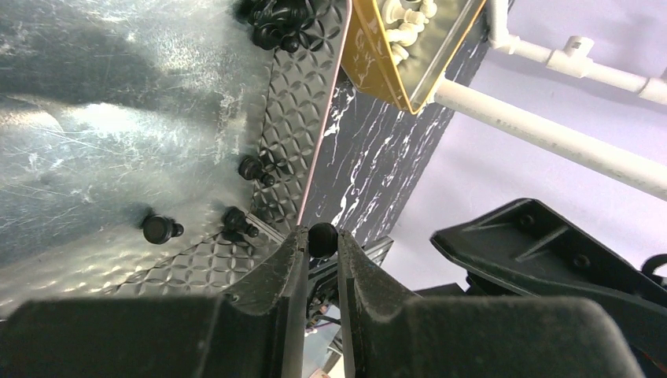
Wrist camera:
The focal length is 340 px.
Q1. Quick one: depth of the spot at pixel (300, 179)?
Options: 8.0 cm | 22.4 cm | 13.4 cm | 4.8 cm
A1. 22.4 cm

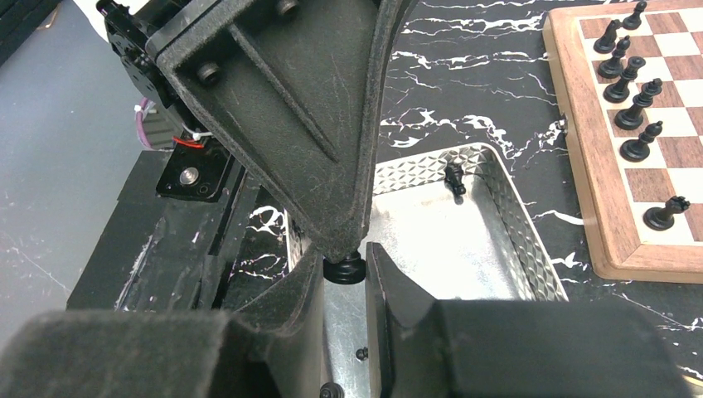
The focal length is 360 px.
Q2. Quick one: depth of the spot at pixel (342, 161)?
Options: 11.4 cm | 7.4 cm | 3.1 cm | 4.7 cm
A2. 11.4 cm

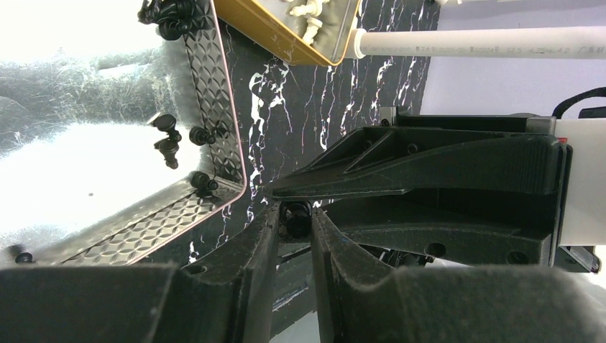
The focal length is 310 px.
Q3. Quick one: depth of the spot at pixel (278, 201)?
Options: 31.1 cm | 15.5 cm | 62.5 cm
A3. 15.5 cm

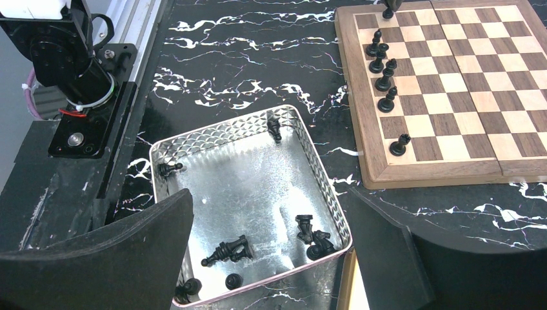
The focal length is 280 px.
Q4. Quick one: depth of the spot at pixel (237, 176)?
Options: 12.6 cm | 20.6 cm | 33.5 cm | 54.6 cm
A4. 33.5 cm

